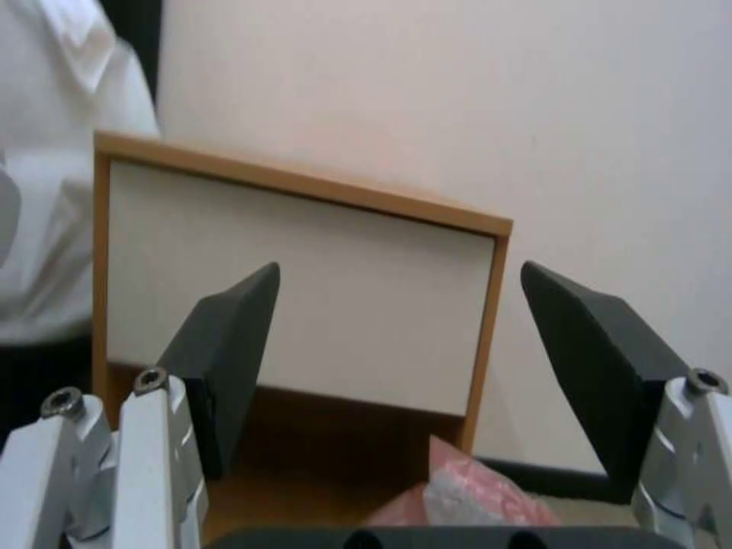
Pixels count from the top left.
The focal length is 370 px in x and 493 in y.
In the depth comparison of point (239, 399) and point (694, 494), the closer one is point (694, 494).
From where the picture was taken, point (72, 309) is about 15.2 inches away.
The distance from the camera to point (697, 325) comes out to 29.8 inches.
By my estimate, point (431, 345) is 14.9 inches from the camera.
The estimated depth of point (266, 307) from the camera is 4.7 inches.
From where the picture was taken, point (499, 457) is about 30.7 inches away.
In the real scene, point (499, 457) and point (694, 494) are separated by 30.7 inches, point to point.
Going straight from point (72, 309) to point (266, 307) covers 15.1 inches.
